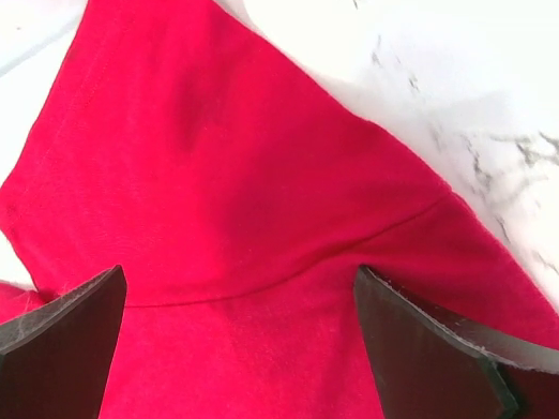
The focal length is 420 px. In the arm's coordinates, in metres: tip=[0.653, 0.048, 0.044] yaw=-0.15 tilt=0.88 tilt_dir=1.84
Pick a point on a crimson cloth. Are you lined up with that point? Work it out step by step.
Crimson cloth: pixel (187, 160)
Where the gripper would land if lowered vertically: (260, 269)
Offset right in the picture ≈ -0.034 m
Offset up in the picture ≈ 0.044 m
Picture right, in the arm's axes = (cos(yaw), sin(yaw)) = (cos(-0.15), sin(-0.15)) = (0.989, -0.149)
Picture up, in the arm's axes = (-sin(yaw), cos(yaw)) = (0.149, 0.989)
Move = offset right × picture right + offset up × picture up = -0.034 × (0.989, -0.149) + 0.044 × (0.149, 0.989) = (-0.027, 0.049) m
Target = tip + move = (0.653, 0.048) + (-0.027, 0.049) = (0.626, 0.097) m
Length of the move = √((-0.027)² + 0.049²) = 0.056 m
Lined up (within 0.02 m)? 0.056 ≥ 0.02, so no
